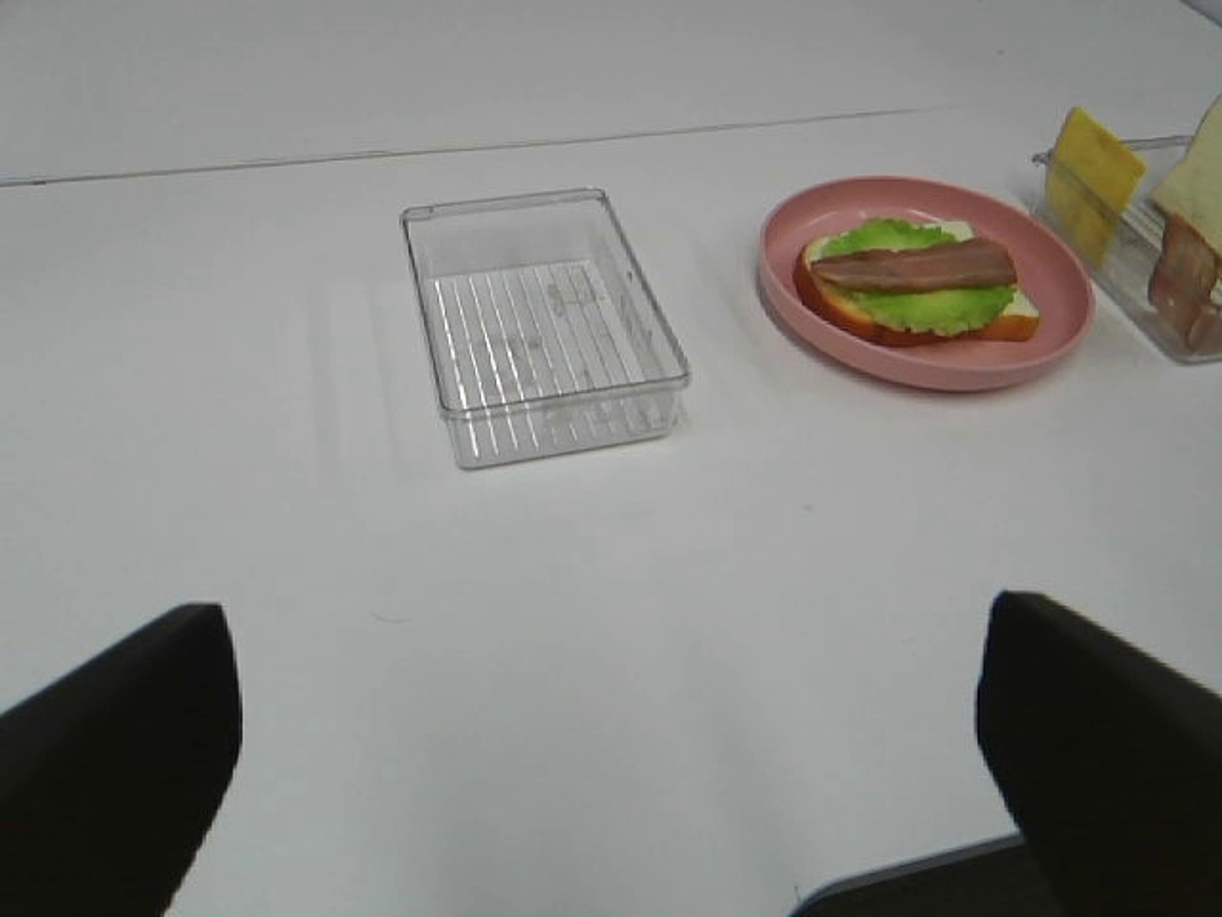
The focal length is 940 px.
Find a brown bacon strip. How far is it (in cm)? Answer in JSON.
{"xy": [978, 262], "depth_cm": 59.5}
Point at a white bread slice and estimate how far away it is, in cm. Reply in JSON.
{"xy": [825, 300], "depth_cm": 58.7}
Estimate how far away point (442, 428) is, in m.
0.525
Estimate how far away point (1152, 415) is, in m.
0.559
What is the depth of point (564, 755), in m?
0.394
